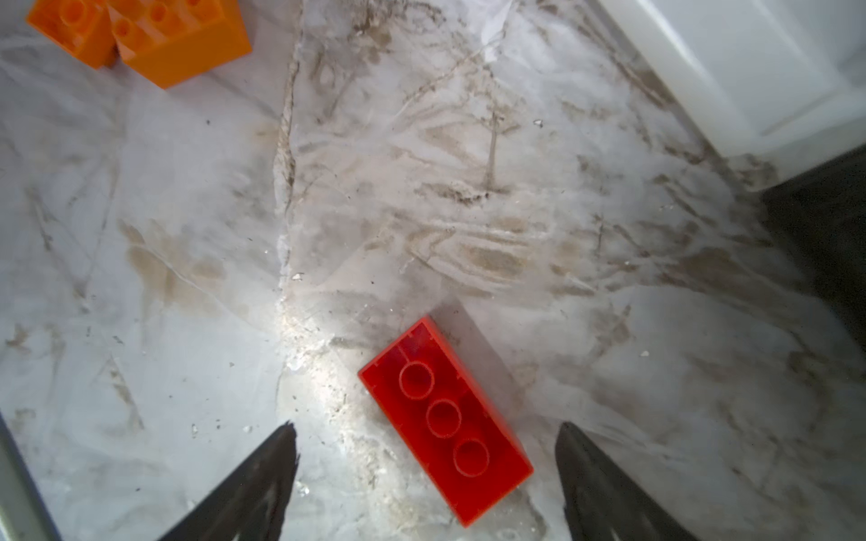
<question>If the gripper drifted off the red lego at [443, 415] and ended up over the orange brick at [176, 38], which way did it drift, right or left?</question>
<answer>Left</answer>
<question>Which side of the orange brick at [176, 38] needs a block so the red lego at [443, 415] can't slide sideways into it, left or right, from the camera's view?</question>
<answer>Right</answer>
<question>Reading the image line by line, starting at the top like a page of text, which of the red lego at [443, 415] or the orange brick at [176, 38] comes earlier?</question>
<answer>The orange brick</answer>
